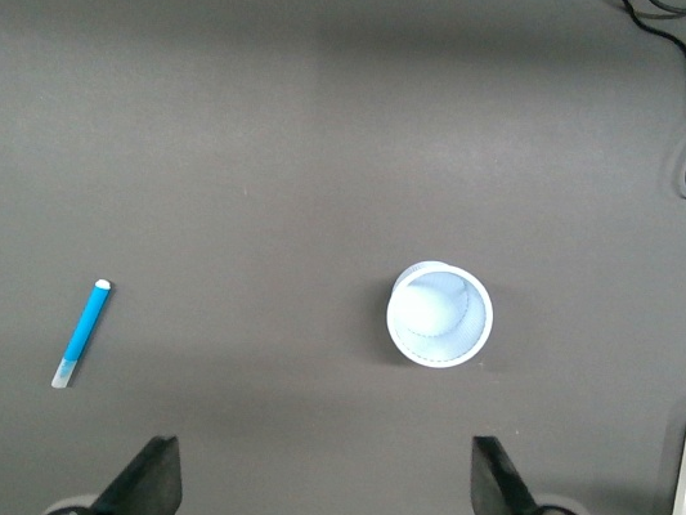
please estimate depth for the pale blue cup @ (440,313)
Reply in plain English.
Somewhere near 523 millimetres.
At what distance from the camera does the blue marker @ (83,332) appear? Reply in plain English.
Roughly 547 millimetres from the viewpoint.
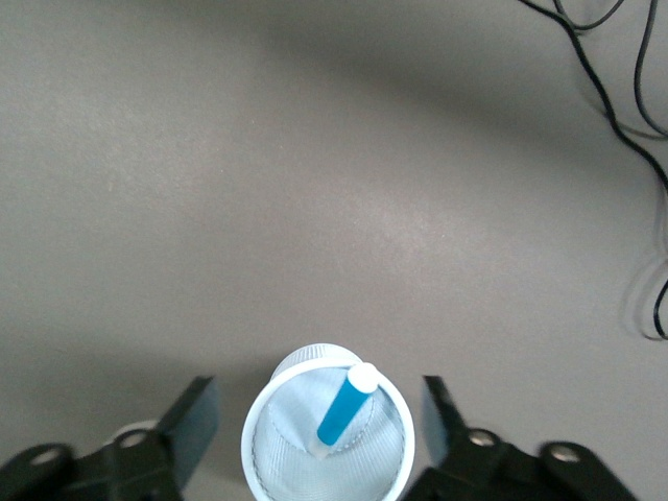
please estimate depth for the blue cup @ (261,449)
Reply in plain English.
Somewhere near 230 millimetres.
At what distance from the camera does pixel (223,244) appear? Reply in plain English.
Roughly 310 millimetres from the viewpoint.
